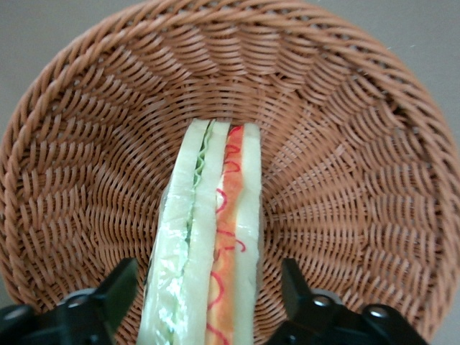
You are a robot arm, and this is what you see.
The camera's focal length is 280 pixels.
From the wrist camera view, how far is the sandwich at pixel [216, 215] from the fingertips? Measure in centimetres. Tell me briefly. Roughly 3.8 cm.
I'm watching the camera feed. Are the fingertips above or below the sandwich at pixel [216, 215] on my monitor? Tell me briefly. In the image, the fingertips are below the sandwich at pixel [216, 215].
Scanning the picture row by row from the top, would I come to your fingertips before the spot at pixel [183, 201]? No.
